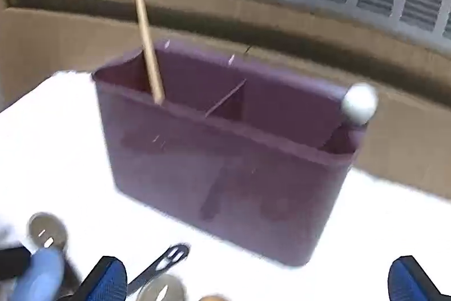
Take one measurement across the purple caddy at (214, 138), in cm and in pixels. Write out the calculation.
Physical size ~ 12.8 cm
Edge pixels: (181, 222), (246, 60)
Size in pixels = sqrt((246 - 181)**2 + (222 - 60)**2) = 175 px
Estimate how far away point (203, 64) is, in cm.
26.0
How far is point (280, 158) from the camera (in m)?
0.185
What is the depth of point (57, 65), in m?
0.431
